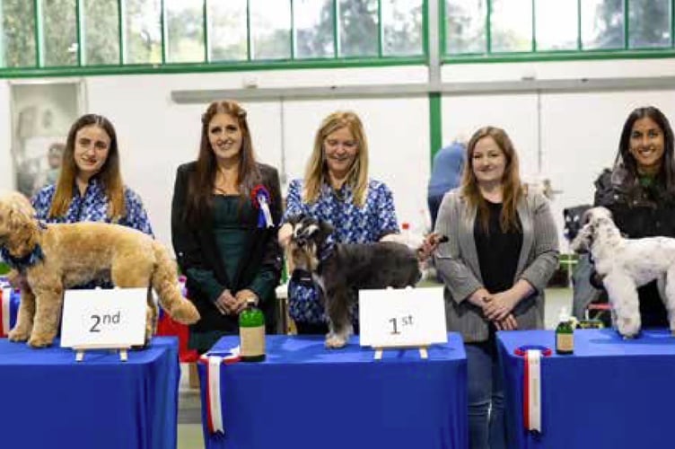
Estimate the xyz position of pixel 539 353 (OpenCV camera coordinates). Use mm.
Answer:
(565, 361, 2199)

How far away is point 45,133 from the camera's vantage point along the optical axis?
932 cm

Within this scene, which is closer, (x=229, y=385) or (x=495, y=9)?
(x=229, y=385)

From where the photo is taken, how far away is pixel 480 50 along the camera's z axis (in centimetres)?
922

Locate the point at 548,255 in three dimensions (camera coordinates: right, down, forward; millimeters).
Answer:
(731, 107, 2715)

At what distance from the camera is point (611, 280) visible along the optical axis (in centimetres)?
245

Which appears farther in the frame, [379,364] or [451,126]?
[451,126]

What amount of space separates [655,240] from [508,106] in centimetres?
692

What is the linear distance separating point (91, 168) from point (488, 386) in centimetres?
155

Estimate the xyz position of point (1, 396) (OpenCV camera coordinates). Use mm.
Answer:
(-959, 490, 2238)

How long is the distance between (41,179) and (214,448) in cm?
786

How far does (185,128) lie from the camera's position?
365 inches

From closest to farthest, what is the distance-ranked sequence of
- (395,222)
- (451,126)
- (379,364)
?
(379,364), (395,222), (451,126)

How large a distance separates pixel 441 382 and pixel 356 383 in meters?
0.24

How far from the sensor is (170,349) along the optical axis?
8.04 ft

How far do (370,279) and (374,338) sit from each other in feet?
0.73

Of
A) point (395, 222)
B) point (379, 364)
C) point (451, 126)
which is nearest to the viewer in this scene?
point (379, 364)

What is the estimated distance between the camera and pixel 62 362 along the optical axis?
7.30 ft

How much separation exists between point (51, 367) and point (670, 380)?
1.74 meters

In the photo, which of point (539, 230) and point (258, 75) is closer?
point (539, 230)

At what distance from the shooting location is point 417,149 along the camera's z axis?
9258 mm

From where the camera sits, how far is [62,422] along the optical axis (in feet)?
7.34

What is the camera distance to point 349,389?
2219 mm
